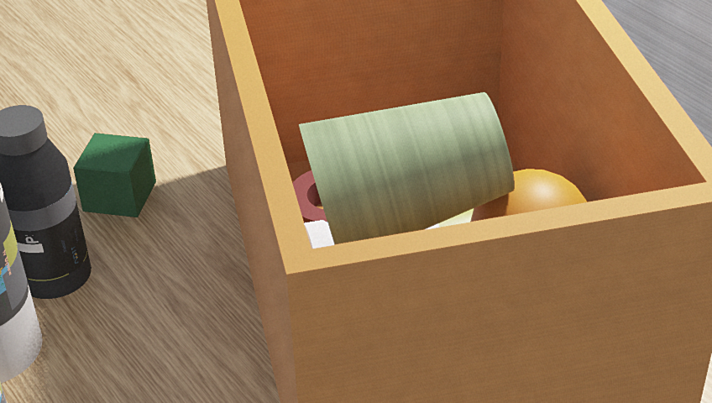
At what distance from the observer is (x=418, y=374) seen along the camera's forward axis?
0.55m

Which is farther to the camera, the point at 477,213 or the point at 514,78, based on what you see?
the point at 514,78

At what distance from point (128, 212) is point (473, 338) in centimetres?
31.9

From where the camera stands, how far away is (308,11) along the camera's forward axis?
750mm

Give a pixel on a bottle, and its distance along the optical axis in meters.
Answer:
(41, 205), 0.685 meters

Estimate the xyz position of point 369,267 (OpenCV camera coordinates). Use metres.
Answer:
(0.005, 0.027, 0.498)

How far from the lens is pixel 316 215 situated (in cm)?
74.8

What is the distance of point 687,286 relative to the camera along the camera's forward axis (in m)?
0.55

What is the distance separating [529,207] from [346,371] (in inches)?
4.73

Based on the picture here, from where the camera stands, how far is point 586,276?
0.53 meters

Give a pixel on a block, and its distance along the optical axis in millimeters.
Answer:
(115, 175), 764 millimeters

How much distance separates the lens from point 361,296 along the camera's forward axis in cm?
50.7

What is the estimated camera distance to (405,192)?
54.8 cm

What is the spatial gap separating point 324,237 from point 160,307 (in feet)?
0.44

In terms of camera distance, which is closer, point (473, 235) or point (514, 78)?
point (473, 235)

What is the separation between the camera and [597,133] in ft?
2.13

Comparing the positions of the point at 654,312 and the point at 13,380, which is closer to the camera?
the point at 654,312

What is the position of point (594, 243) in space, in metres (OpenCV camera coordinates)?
(0.101, 0.018, 0.517)

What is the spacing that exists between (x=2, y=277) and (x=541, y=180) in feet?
0.94
